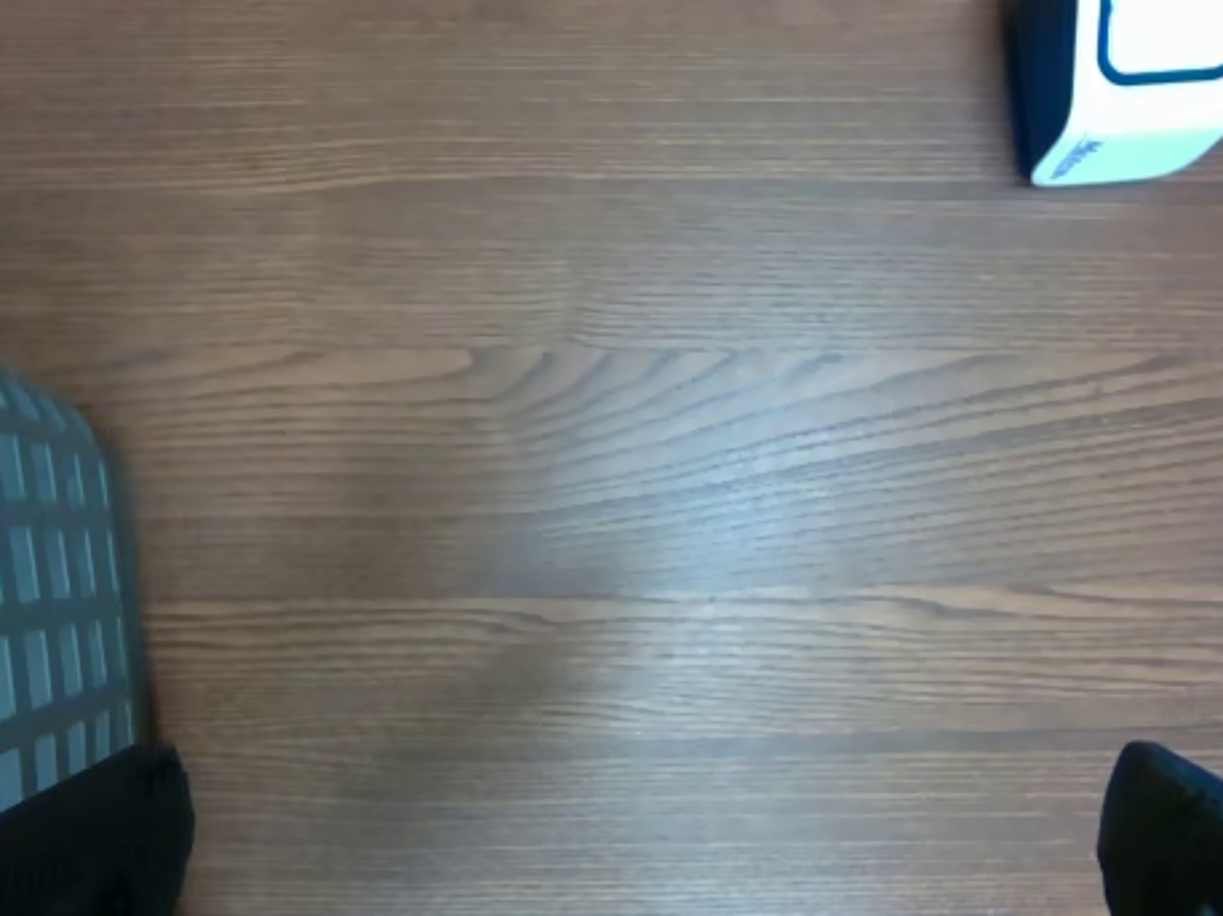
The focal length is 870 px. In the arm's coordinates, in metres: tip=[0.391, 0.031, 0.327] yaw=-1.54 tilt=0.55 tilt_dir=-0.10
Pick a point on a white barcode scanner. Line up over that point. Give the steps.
White barcode scanner: pixel (1136, 68)
Going straight down, the gripper lands at: (577, 614)
Error right in the image: about 0.251 m
Error up in the image: about 0.253 m
Image right, in the arm's axes = (cos(yaw), sin(yaw)) = (cos(-1.54), sin(-1.54)) = (0.031, -1.000)
Image up, in the arm's axes = (-sin(yaw), cos(yaw)) = (1.000, 0.031)
Move = error right * image right + error up * image up = 0.251 * (0.031, -1.000) + 0.253 * (1.000, 0.031) = (0.261, -0.243) m
Target = tip + move = (0.391, 0.031) + (0.261, -0.243) = (0.652, -0.212) m
Distance to move = sqrt(0.261^2 + (-0.243)^2) = 0.357 m
Lined up to begin with (within 0.02 m)? 0.357 >= 0.02, so no
